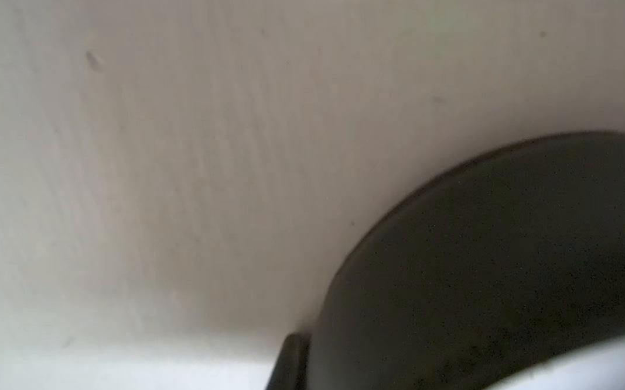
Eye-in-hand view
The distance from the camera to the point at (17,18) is 2.6in.
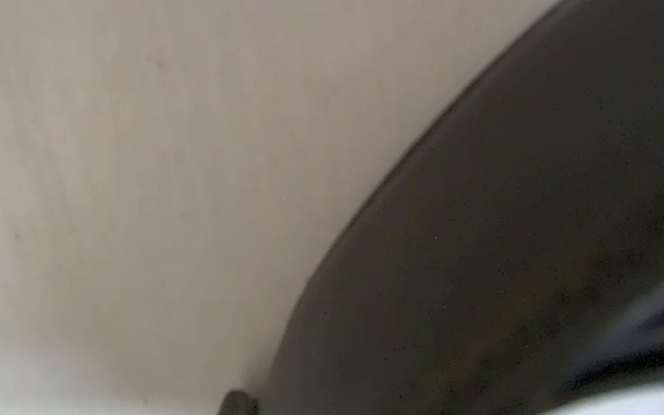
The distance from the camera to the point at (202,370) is 3.9in.
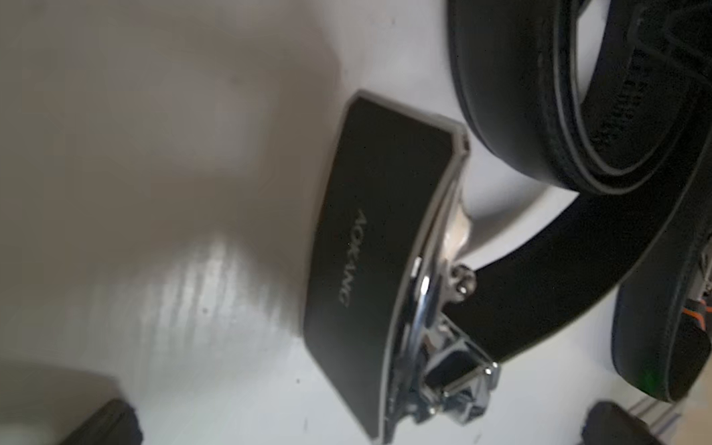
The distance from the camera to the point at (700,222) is 9.7in.
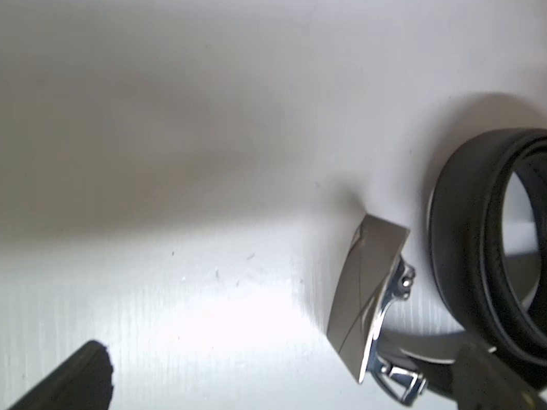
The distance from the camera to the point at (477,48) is 7.5in.
